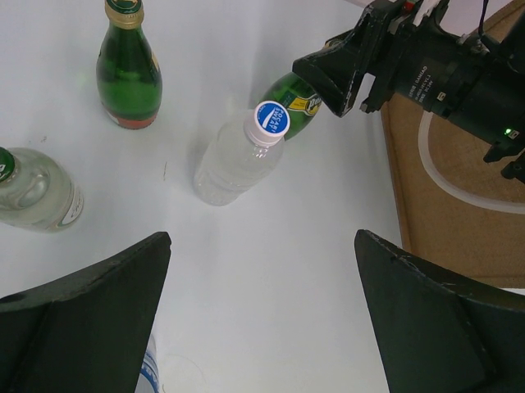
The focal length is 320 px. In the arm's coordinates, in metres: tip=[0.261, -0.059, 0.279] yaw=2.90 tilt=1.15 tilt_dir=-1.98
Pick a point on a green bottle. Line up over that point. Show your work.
Green bottle: pixel (128, 71)
Where the gripper would land: (190, 262)
Offset right in the picture ≈ -0.081 m
Offset up in the picture ≈ 0.169 m
Picture right, in the arm's axes = (cos(yaw), sin(yaw)) = (cos(2.90), sin(2.90)) = (-0.971, 0.239)
Picture up, in the arm's axes = (-sin(yaw), cos(yaw)) = (-0.239, -0.971)
Move = offset right * picture right + offset up * picture up = -0.081 * (-0.971, 0.239) + 0.169 * (-0.239, -0.971) = (0.038, -0.183) m
Target = tip + move = (0.261, -0.059) + (0.038, -0.183) = (0.299, -0.242) m
Length of the move = sqrt(0.038^2 + (-0.183)^2) = 0.187 m
Lined up before the move (within 0.02 m)? 0.187 >= 0.02, so no
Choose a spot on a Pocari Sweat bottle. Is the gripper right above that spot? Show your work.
Pocari Sweat bottle: pixel (244, 151)
Where the gripper would land: (190, 262)
Offset right in the picture ≈ 0.020 m
Offset up in the picture ≈ 0.083 m
Picture right, in the arm's axes = (cos(yaw), sin(yaw)) = (cos(2.90), sin(2.90)) = (-0.971, 0.239)
Picture up, in the arm's axes = (-sin(yaw), cos(yaw)) = (-0.239, -0.971)
Move = offset right * picture right + offset up * picture up = 0.020 * (-0.971, 0.239) + 0.083 * (-0.239, -0.971) = (-0.039, -0.076) m
Target = tip + move = (0.261, -0.059) + (-0.039, -0.076) = (0.222, -0.135) m
Length of the move = sqrt((-0.039)^2 + (-0.076)^2) = 0.085 m
Lined up (within 0.02 m)? 0.085 >= 0.02, so no
